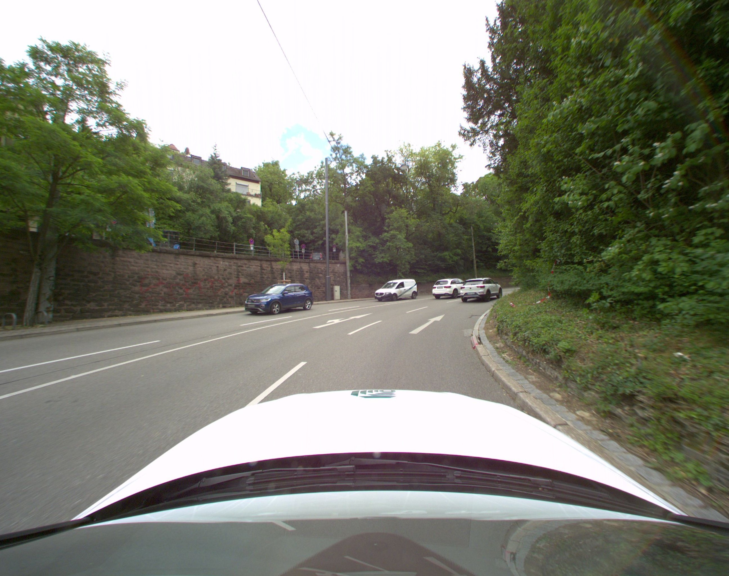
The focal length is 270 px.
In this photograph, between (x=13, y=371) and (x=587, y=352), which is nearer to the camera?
(x=587, y=352)

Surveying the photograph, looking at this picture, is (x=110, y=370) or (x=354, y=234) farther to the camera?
(x=354, y=234)

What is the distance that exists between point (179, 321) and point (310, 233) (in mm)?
30670

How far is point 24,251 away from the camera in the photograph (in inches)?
426

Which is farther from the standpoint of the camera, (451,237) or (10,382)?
(451,237)

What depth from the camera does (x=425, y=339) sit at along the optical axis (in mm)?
7613

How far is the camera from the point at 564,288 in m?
5.08

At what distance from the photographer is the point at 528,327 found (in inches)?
204

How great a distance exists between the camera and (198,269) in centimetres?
1751

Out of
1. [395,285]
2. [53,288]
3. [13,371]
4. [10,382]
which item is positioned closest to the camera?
[10,382]

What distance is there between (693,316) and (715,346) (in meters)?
0.48

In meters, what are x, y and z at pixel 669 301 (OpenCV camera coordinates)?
(3.50, 0.17, 3.19)

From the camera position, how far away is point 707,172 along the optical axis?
11.0 ft

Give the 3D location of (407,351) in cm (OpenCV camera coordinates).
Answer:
(88, 148, 631)

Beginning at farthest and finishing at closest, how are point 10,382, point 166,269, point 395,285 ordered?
point 395,285 > point 166,269 > point 10,382

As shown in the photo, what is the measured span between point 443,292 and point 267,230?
23803mm

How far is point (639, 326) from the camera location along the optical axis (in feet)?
11.6

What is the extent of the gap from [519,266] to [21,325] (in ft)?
64.6

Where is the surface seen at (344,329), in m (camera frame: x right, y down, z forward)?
(-0.85, 1.46, 9.33)

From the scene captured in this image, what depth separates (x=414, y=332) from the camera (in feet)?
28.8

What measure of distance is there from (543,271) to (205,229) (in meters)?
27.6

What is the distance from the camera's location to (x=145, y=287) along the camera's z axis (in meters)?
14.6

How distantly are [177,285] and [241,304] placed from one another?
14.2ft
